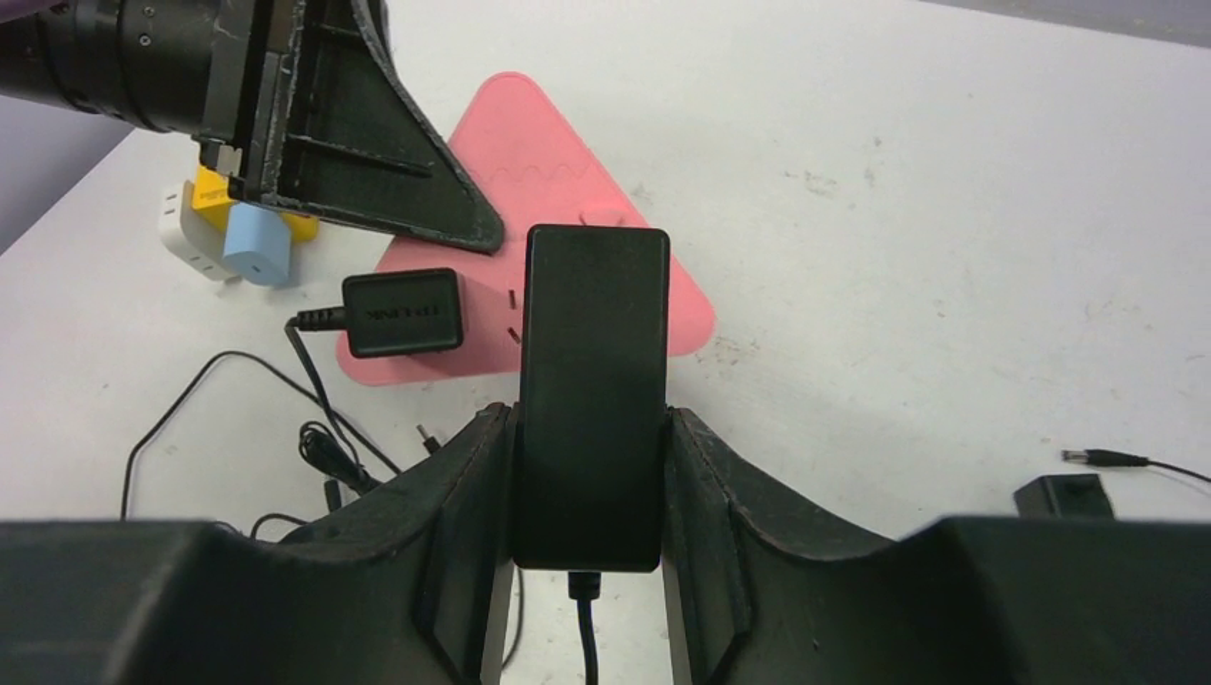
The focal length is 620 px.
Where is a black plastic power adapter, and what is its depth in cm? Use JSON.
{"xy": [397, 317], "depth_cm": 19.2}
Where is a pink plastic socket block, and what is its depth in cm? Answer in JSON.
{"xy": [536, 170], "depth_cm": 24.0}
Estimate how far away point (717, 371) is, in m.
0.370
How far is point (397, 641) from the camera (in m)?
0.059
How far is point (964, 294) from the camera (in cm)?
36.7
